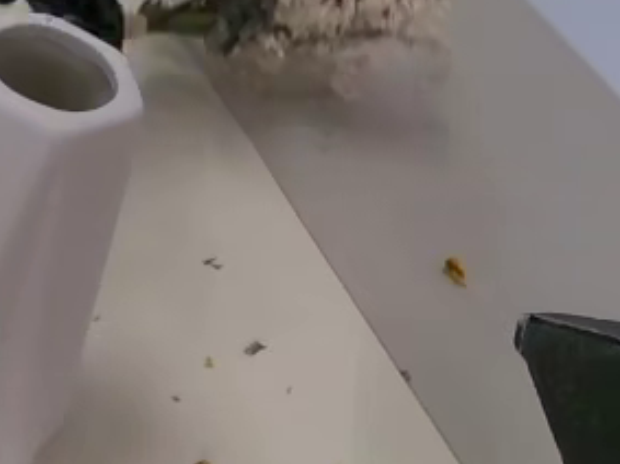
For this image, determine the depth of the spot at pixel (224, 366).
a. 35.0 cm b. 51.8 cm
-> a. 35.0 cm
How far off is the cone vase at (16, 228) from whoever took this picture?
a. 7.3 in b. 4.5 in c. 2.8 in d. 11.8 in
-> a. 7.3 in
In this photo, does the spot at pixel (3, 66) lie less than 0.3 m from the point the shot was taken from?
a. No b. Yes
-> b. Yes
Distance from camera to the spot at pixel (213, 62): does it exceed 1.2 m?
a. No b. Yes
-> a. No
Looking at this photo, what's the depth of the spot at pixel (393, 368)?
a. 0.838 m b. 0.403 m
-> b. 0.403 m
